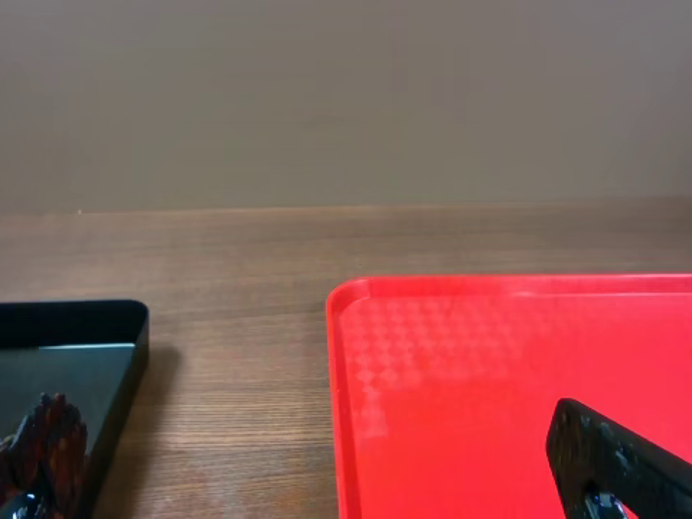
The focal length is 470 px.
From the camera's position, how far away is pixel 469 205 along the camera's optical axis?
0.639m

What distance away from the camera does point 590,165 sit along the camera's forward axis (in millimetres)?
644

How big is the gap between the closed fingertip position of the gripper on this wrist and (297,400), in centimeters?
24.0

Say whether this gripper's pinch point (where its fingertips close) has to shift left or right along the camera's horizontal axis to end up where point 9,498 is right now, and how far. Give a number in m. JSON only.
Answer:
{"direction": "left", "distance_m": 0.047}

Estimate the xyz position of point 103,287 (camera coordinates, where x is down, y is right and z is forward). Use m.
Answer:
(0.028, -0.238, 0.443)

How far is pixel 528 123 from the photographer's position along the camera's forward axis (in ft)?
1.984

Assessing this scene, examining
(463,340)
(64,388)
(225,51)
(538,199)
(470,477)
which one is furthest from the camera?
(538,199)

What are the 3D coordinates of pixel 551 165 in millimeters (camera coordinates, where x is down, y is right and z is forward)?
(-126, 272, 638)

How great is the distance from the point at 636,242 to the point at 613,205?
110 millimetres

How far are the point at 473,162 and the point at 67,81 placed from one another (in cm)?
50.3

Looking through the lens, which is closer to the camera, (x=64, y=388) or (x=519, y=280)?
(x=64, y=388)

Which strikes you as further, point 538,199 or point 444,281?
point 538,199

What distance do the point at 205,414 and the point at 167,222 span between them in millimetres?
329

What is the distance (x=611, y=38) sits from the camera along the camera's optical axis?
565mm

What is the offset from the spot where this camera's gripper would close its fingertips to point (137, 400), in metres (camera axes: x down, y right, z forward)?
(0.065, -0.139, 0.223)

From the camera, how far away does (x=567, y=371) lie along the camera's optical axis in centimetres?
36.0

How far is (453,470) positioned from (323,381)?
4.26 inches

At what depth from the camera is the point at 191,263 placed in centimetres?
48.6

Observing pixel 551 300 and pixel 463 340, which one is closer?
pixel 463 340

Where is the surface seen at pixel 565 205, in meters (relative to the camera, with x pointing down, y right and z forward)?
(-0.073, 0.294, 0.646)

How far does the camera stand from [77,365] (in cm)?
34.0

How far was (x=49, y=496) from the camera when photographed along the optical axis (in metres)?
0.081

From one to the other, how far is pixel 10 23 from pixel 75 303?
0.356 metres

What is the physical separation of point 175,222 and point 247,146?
0.131 metres

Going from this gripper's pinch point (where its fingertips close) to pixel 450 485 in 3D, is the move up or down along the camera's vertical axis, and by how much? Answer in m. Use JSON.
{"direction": "down", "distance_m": 0.096}

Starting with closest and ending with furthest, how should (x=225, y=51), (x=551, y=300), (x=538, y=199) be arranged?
(x=551, y=300) < (x=225, y=51) < (x=538, y=199)

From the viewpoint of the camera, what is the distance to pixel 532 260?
513 mm
